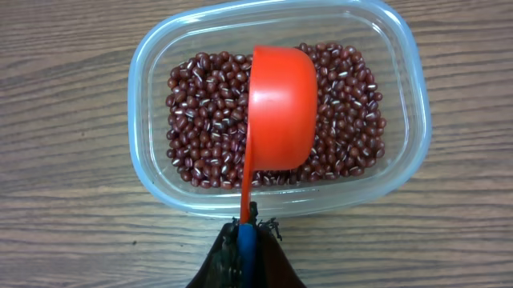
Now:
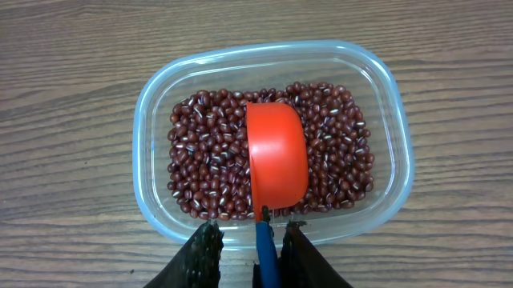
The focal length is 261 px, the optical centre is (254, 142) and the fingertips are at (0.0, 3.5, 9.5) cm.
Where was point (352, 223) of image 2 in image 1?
[360, 189]
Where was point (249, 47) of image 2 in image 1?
[250, 1]
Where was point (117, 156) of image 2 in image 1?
[115, 127]
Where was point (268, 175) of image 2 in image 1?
[270, 131]
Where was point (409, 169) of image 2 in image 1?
[426, 132]
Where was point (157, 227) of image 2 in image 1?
[156, 194]
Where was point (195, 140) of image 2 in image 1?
[195, 106]
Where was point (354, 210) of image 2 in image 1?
[363, 176]
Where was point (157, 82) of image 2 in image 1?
[152, 40]
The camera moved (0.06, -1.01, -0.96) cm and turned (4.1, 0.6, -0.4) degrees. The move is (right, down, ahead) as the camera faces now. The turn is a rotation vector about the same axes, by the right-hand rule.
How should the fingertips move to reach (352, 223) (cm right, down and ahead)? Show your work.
In image 1: (360, 189)
Lens distortion: small
With the camera's turn undone = (360, 189) rotated by (-4.1, -0.6, 0.4) degrees = (358, 209)
Disparity in y = 209 - 223 = -14 px
Pixels from centre = 209 - 142 = 67 px
Depth = (focal length · move down - pixels from centre · move ahead) / disparity = (261 · (-1.01) - 67 · (-0.96)) / (-14) = (-263.61 - (-64.32)) / (-14) = -199.29 / (-14) = 14.2 cm
Right of the camera = (x - centre x) · depth / focal length = (352 - 254) · 14.2 / 261 = 5.3 cm
Down from the camera = (y - centre y) · depth / focal length = (223 - 142) · 14.2 / 261 = 4.4 cm
Offset = (right, down, depth) - fingertips = (5.3, 4.4, 14.2) - (0.0, 3.5, 9.5) = (5.3, 0.9, 4.7) cm
Would the fingertips close on that exact spot? no
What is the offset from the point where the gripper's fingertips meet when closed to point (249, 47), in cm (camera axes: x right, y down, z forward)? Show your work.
In image 1: (250, 1)
Lens distortion: small
With the camera's turn undone = (250, 1) rotated by (-4.1, -0.6, 0.4) degrees = (248, 24)
Disparity in y = 24 - 47 = -23 px
Pixels from centre = 24 - 142 = -118 px
Depth = (focal length · move down - pixels from centre · move ahead) / disparity = (261 · (-1.01) - (-118) · (-0.96)) / (-23) = (-263.61 - 113.28) / (-23) = -376.89 / (-23) = 16.4 cm
Right of the camera = (x - centre x) · depth / focal length = (249 - 254) · 16.4 / 261 = -0.3 cm
Down from the camera = (y - centre y) · depth / focal length = (47 - 142) · 16.4 / 261 = -6.0 cm
Offset = (right, down, depth) - fingertips = (-0.3, -6.0, 16.4) - (0.0, 3.5, 9.5) = (-0.3, -9.5, 6.9) cm
Would the fingertips close on that exact spot? no
